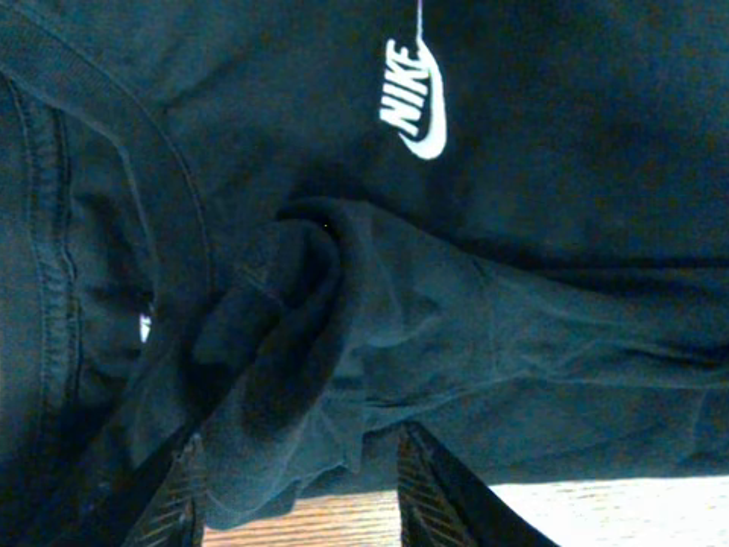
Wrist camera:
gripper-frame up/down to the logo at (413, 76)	Up: 5.9 cm
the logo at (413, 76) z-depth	16.2 cm
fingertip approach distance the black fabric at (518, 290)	7.8 cm
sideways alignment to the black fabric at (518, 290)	Right: 7.4 cm
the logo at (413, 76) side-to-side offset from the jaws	Right: 3.7 cm
